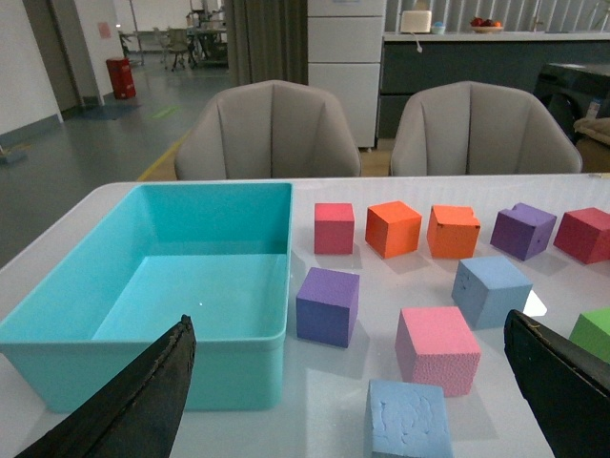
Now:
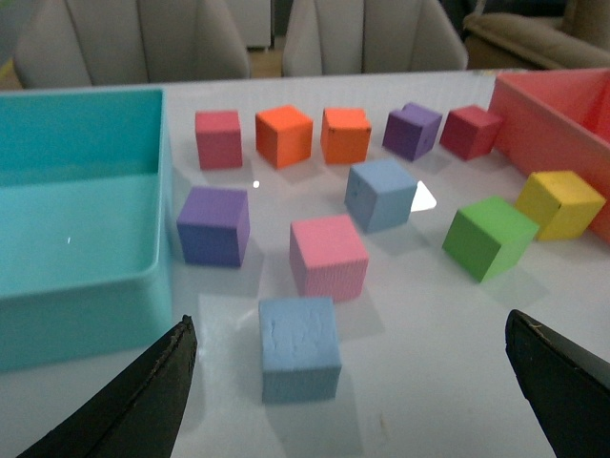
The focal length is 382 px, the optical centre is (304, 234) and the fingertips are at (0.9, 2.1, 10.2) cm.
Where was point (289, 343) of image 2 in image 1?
[399, 427]
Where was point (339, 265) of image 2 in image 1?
[450, 357]
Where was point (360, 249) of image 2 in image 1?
[472, 343]
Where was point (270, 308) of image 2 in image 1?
[380, 388]
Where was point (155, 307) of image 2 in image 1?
[273, 373]
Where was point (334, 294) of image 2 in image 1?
[442, 386]
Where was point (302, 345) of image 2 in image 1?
[412, 432]
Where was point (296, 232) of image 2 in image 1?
[406, 318]
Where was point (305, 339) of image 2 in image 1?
[415, 425]
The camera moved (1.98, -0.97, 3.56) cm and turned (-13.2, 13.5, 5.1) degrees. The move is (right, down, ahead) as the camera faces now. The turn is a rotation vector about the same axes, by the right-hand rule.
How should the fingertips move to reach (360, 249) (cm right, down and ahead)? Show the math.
Same point in image 1: (472, 343)
Lens distortion: small, but the point shifts too little to triangulate reliably
Depth by eye ≈ 34.4 cm
Right of the camera = (x - centre x) * depth / focal length = (360 - 304) * 34.4 / 382 = 5.0 cm
Down from the camera = (y - centre y) * depth / focal length = (249 - 234) * 34.4 / 382 = 1.4 cm
From the fingertips = (right, down, depth) - fingertips = (5.0, 1.4, 34.4) - (0.9, 2.1, 10.2) = (4.1, -0.7, 24.2) cm
Is that point where the fingertips would close? no
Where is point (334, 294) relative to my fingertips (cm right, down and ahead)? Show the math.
Same point in image 1: (442, 386)
Lens distortion: small, but the point shifts too little to triangulate reliably
Depth by eye ≈ 36.3 cm
Right of the camera = (x - centre x) * depth / focal length = (334 - 304) * 36.3 / 382 = 2.9 cm
Down from the camera = (y - centre y) * depth / focal length = (294 - 234) * 36.3 / 382 = 5.7 cm
From the fingertips = (right, down, depth) - fingertips = (2.9, 5.7, 36.3) - (0.9, 2.1, 10.2) = (2.0, 3.6, 26.1) cm
Is that point where the fingertips would close? no
